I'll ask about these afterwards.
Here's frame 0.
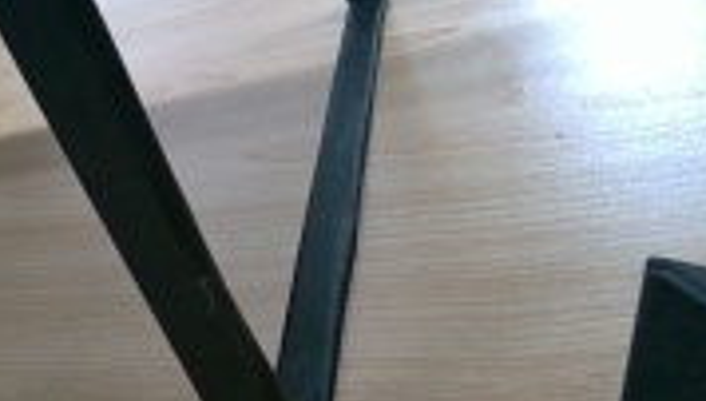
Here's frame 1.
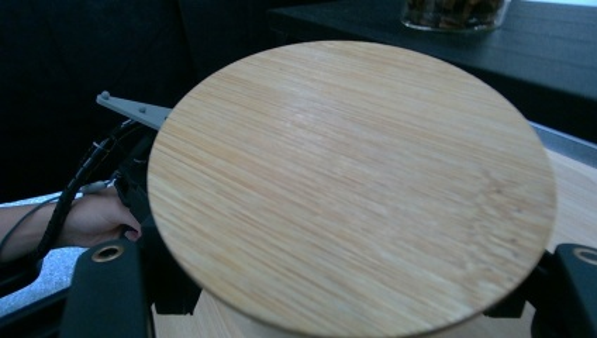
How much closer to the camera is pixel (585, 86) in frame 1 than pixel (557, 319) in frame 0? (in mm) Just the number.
62

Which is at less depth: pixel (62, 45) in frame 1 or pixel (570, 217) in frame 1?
pixel (570, 217) in frame 1

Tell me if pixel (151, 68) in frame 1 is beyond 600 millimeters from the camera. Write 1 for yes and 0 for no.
1

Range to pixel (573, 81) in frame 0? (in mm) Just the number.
237

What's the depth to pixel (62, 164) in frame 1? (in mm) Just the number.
1030

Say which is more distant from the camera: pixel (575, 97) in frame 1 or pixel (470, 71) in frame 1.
pixel (470, 71) in frame 1

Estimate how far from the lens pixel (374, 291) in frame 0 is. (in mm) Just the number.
191

